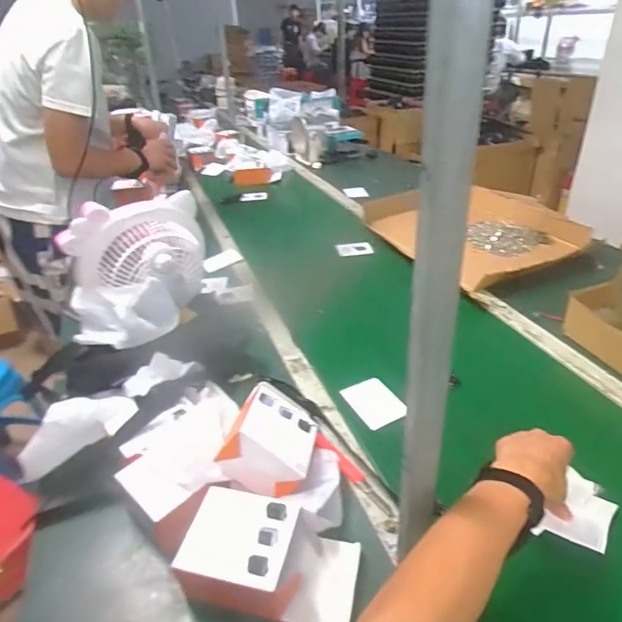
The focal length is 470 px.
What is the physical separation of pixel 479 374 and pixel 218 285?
0.61m

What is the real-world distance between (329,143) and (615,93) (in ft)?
4.80

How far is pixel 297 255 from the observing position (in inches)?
73.26

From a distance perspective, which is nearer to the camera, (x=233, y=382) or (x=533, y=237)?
(x=233, y=382)

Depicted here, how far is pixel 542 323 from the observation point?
2.935ft

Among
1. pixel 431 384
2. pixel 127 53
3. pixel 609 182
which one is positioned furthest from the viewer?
pixel 609 182

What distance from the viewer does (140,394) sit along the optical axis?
66.9cm

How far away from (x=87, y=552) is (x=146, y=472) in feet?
0.38

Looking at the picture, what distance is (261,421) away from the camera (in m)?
0.56

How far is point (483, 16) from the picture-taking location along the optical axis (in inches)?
10.36

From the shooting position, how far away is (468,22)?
261 millimetres

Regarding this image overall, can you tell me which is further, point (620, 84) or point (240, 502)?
point (620, 84)

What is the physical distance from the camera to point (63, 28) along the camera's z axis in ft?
3.31

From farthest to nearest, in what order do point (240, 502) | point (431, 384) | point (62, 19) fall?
1. point (62, 19)
2. point (240, 502)
3. point (431, 384)

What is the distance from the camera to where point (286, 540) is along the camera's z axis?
0.49 meters

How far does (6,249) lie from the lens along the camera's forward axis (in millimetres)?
1090

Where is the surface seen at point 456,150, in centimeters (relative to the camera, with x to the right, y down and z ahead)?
(9.1, -10.1, 29.4)

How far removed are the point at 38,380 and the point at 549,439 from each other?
0.77 meters

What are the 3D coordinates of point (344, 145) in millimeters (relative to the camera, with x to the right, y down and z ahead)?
(129, -645, 1839)

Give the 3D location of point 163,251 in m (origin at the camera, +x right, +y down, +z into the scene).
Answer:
(-0.248, -0.101, 0.792)

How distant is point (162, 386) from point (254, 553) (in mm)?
286

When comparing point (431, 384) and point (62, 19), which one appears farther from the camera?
point (62, 19)

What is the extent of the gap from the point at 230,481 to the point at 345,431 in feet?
0.66
